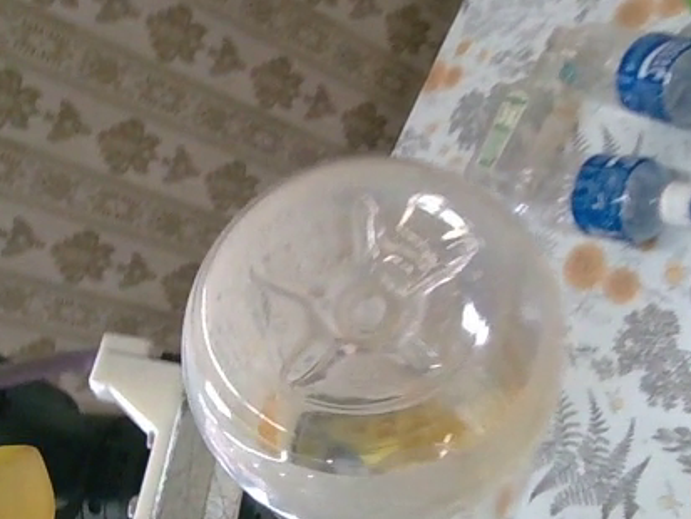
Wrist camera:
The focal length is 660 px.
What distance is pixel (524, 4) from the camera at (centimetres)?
69.6 centimeters
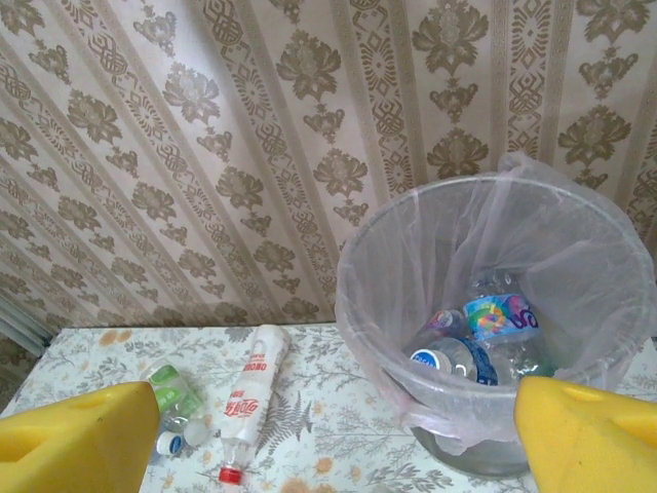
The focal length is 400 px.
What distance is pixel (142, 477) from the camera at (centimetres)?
8.8 centimeters
